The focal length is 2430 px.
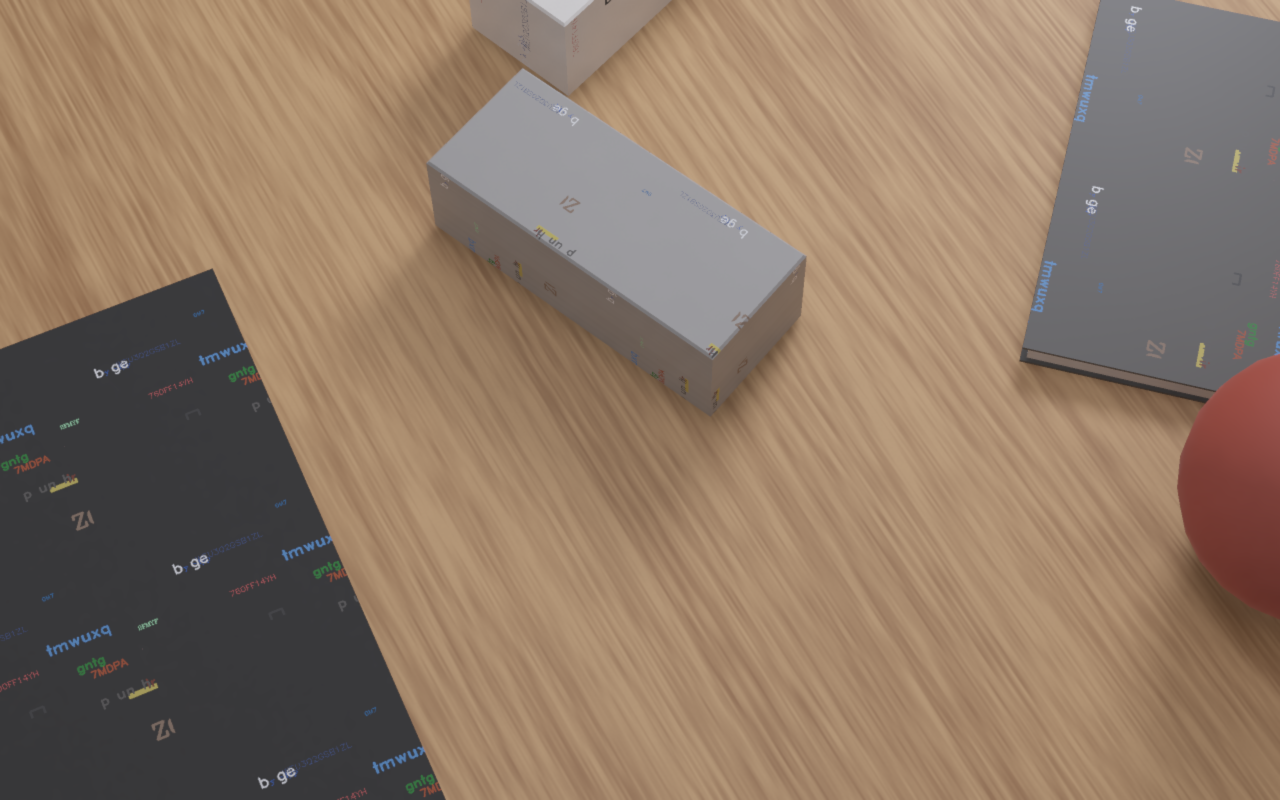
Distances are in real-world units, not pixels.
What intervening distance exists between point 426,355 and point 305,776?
156 millimetres

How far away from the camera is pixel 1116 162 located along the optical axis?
79.9 centimetres

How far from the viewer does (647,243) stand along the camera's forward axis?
0.751 m

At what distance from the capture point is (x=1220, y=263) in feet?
2.558

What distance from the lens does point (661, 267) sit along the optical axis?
74.7 cm

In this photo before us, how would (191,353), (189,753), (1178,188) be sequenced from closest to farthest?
1. (189,753)
2. (191,353)
3. (1178,188)

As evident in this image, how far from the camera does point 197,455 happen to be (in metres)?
0.728

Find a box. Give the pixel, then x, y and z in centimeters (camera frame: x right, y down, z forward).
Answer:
[617,240], at (-0.7, -4.9, 75.2)

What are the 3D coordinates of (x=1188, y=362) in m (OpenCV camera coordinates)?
(0.172, -0.012, 0.762)

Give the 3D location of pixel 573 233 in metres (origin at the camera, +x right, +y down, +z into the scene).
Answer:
(-0.021, -0.052, 0.753)

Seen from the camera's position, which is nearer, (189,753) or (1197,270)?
(189,753)

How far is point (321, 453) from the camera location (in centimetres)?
76.0

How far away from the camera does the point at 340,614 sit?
703 millimetres

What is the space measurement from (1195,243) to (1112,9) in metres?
0.096

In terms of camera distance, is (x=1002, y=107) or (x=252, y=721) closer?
(x=252, y=721)

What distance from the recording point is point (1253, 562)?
686mm

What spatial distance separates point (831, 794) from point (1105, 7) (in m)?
0.296

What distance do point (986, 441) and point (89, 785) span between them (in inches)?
11.41
